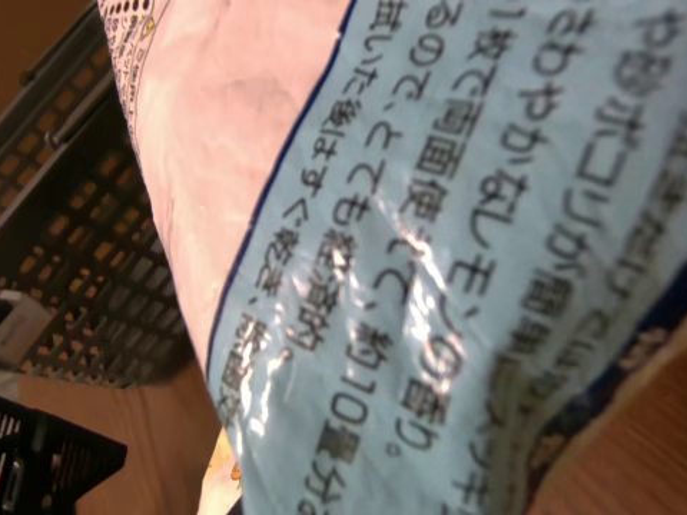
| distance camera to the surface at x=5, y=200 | 58.4 centimeters |
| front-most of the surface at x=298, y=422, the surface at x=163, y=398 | The surface at x=298, y=422 |
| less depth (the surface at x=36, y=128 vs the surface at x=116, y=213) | The surface at x=116, y=213 |
